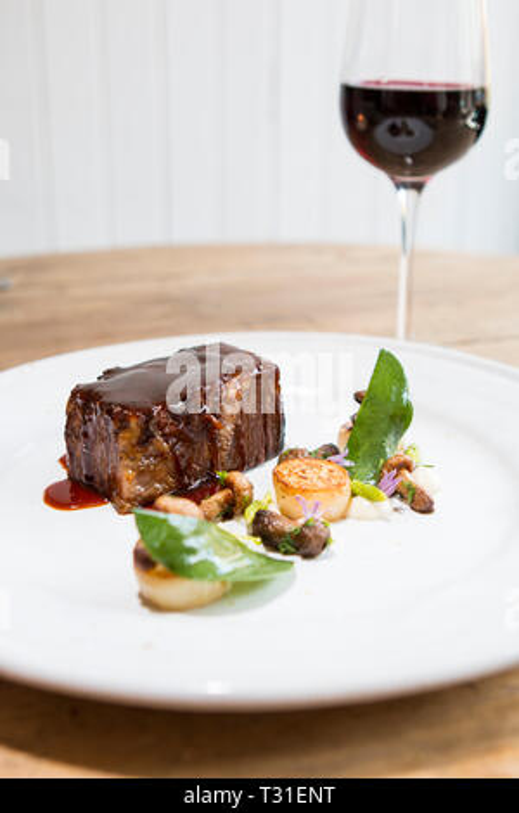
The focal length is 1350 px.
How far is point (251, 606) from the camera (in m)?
0.544
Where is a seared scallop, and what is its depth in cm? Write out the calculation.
Position in the image: (312, 488)
Opposite edges: (274, 480), (350, 495)
Size in the image = sqrt((350 - 274)^2 + (495 - 480)^2) = 77 px
True size ≈ 3.6 cm
Distance from the camera = focal length * true size / size in the image = 1350 * 3.6 / 77 = 63.1 cm
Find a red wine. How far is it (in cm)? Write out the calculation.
Position in the image: (412, 125)
Opposite edges: (343, 121), (483, 125)
Size in the image = sqrt((483 - 343)^2 + (125 - 121)^2) = 140 px
True size ≈ 7.6 cm
Distance from the camera = focal length * true size / size in the image = 1350 * 7.6 / 140 = 73.3 cm
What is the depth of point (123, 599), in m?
0.554
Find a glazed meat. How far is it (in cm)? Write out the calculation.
Position in the image: (173, 422)
Opposite edges: (68, 454), (279, 391)
Size in the image = sqrt((279 - 68)^2 + (454 - 391)^2) = 220 px
True size ≈ 11.0 cm
Distance from the camera = focal length * true size / size in the image = 1350 * 11.0 / 220 = 67.5 cm
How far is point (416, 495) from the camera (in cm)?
63.0
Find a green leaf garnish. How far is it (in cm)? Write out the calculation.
Position in the image: (203, 549)
Opposite edges: (137, 526), (277, 575)
Size in the image = sqrt((277 - 137)^2 + (575 - 526)^2) = 148 px
True size ≈ 5.8 cm
Distance from the camera = focal length * true size / size in the image = 1350 * 5.8 / 148 = 52.9 cm
